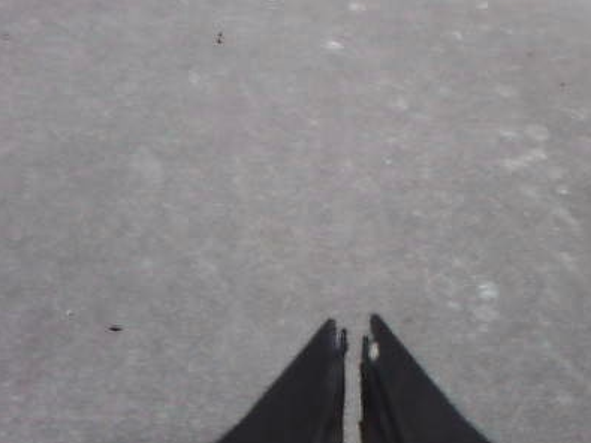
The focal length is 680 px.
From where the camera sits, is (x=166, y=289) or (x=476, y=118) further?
(x=476, y=118)

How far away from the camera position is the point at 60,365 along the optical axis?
247mm

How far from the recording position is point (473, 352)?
0.27m

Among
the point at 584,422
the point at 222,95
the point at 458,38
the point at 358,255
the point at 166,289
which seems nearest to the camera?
the point at 584,422

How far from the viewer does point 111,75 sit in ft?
1.31

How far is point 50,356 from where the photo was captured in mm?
249

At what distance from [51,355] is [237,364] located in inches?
2.52

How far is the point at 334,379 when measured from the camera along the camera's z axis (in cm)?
10.3

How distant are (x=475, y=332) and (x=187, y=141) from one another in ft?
0.58

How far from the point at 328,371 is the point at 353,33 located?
41.4 cm

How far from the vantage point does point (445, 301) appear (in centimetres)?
28.7

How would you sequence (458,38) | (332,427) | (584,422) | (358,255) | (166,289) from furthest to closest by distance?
(458,38) > (358,255) > (166,289) > (584,422) > (332,427)

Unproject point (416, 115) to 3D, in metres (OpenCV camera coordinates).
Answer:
(0.073, -0.064, 0.403)

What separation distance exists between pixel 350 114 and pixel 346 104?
0.01 metres

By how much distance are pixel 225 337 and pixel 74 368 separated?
0.172ft

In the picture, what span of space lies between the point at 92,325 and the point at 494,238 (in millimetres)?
183

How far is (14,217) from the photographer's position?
302mm

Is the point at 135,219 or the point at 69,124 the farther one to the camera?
the point at 69,124

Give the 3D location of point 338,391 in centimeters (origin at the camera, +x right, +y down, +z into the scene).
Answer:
(0.7, 2.5, 10.3)

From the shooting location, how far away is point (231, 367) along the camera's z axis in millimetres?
252

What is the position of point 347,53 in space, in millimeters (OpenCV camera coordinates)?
(36, -116, 459)

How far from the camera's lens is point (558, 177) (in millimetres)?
368

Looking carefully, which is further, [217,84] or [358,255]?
[217,84]
